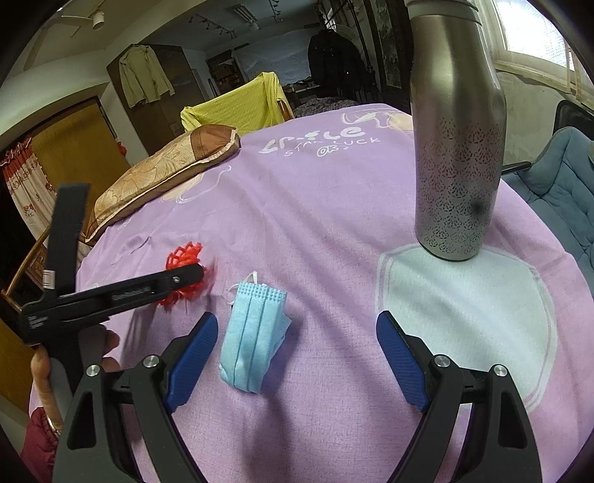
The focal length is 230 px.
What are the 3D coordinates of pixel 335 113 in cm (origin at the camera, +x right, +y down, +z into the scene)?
(10.0, -39.2, 54.7)

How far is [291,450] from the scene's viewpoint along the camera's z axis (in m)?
0.10

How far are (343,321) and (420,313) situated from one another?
0.05 m

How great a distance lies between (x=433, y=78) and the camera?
8.5 cm

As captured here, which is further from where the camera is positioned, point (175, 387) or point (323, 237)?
point (323, 237)

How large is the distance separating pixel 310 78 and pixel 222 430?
16.046ft

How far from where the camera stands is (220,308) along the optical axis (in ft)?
0.64

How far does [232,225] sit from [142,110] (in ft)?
7.96

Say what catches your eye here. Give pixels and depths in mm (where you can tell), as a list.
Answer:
- netting (182, 260)
- tall patterned metal bottle (456, 167): 110 mm
- yellow-covered chair (238, 108): 1002 mm
- folded blue face mask (253, 334): 132 mm
- blue padded seat (557, 186)

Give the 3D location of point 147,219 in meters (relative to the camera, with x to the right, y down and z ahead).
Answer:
(-0.352, -0.082, 0.443)

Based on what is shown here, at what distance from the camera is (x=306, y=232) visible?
0.23m

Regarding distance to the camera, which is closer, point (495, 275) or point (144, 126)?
point (495, 275)

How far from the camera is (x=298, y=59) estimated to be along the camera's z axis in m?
3.33

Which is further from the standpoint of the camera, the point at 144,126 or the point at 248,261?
the point at 144,126

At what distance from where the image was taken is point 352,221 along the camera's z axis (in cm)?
22.3

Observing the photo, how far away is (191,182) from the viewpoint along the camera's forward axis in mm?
505

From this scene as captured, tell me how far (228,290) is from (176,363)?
14.0cm

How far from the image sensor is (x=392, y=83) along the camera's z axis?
4.171 ft
